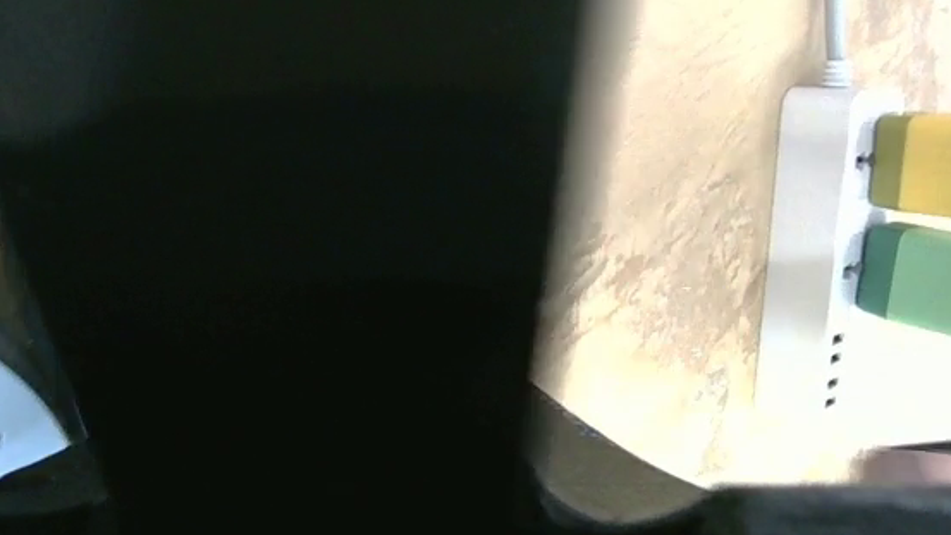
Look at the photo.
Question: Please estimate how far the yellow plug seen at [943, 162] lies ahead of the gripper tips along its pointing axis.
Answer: 137 millimeters

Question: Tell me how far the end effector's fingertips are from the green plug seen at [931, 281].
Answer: 283 millimeters

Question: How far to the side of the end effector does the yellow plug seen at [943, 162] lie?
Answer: right 229 millimeters

